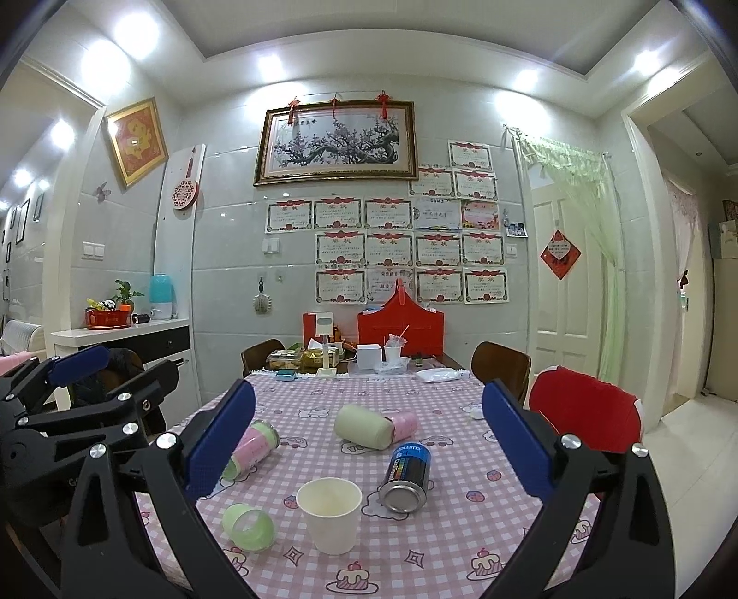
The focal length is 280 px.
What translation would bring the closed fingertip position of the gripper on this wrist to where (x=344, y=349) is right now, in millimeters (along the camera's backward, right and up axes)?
(-1262, -113, -204)

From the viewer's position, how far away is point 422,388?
2.829 feet

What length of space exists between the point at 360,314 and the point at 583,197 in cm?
169.2

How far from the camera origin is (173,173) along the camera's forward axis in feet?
4.898

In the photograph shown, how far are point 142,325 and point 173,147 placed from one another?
1357 millimetres

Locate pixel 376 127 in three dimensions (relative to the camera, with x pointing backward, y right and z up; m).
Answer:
(-1.486, 0.057, 1.045)

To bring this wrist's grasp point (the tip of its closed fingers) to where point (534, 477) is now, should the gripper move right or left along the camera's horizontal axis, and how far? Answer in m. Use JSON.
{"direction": "right", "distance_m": 0.051}

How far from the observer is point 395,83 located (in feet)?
4.873

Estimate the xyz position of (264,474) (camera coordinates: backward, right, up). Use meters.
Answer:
(-0.400, -0.176, -0.297)

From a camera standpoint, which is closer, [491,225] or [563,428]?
[563,428]

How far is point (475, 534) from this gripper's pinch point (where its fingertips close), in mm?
319

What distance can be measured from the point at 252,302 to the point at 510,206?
5.311 feet

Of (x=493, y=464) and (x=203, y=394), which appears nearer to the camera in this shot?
(x=493, y=464)

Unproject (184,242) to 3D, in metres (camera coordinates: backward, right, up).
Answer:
(-1.510, -1.153, 0.370)

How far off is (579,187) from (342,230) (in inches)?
64.31

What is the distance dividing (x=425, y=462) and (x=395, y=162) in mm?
1526

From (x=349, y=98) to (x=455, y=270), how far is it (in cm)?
128.1

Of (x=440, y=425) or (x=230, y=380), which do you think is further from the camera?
(x=230, y=380)

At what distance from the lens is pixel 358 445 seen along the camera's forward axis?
0.524 metres

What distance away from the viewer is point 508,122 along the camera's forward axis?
1.479 m

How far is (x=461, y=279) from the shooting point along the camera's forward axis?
151.0 centimetres

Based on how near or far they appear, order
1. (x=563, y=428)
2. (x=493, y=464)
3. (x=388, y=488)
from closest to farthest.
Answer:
1. (x=388, y=488)
2. (x=493, y=464)
3. (x=563, y=428)

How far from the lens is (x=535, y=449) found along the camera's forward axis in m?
0.068

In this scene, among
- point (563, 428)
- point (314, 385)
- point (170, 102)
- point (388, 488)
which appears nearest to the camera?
point (388, 488)

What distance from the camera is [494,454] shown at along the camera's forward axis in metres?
0.444

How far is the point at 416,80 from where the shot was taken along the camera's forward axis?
1482 mm

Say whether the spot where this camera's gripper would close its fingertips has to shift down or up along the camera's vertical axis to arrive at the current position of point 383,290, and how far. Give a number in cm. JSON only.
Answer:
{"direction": "up", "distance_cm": 9.5}
